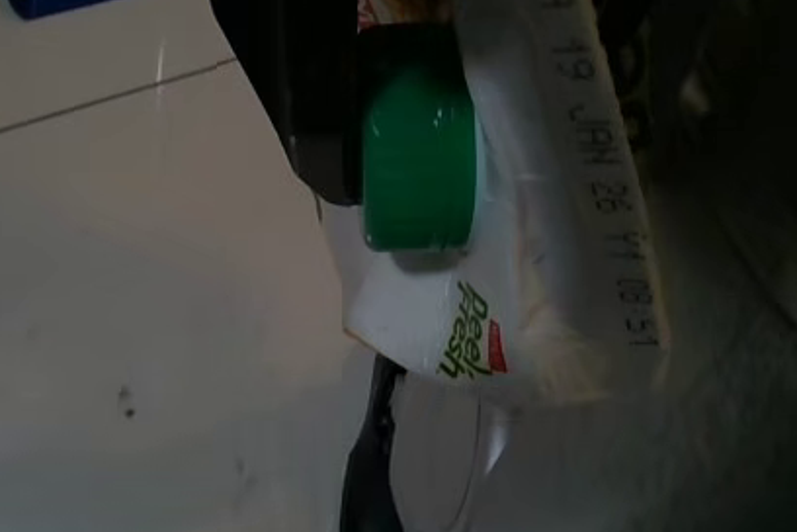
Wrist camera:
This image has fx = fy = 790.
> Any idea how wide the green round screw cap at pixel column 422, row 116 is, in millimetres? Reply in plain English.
Side to side, the width of the green round screw cap at pixel column 422, row 116 is about 12 mm.
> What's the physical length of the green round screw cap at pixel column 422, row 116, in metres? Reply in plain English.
The actual length of the green round screw cap at pixel column 422, row 116 is close to 0.02 m.
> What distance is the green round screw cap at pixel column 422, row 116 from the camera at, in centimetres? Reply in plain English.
The distance between the lens and the green round screw cap at pixel column 422, row 116 is 8 cm.
